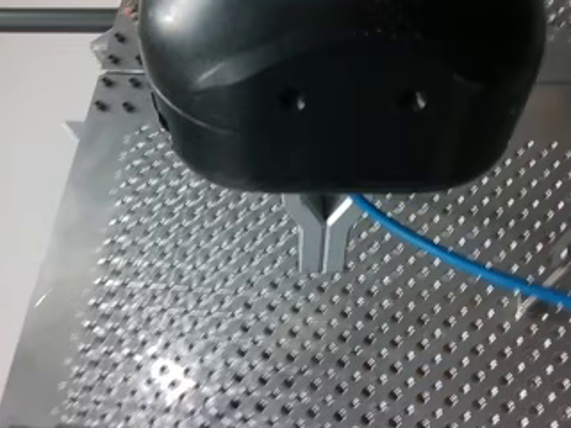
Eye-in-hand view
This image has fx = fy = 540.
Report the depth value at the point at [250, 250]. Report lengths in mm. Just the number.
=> 468
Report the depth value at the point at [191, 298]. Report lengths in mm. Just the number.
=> 454
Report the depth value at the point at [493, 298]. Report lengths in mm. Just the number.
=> 427
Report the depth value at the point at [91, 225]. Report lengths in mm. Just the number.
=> 496
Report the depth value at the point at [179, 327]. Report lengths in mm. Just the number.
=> 444
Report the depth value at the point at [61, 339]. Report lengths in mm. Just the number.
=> 451
